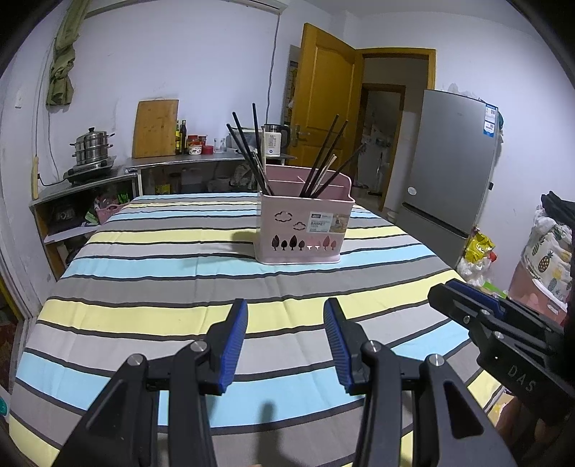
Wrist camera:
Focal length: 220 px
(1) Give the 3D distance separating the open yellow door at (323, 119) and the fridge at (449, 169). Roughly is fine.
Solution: 117 cm.
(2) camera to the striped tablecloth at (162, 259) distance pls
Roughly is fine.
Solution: 31 cm.
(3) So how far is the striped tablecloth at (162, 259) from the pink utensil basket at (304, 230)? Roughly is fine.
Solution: 23 cm.
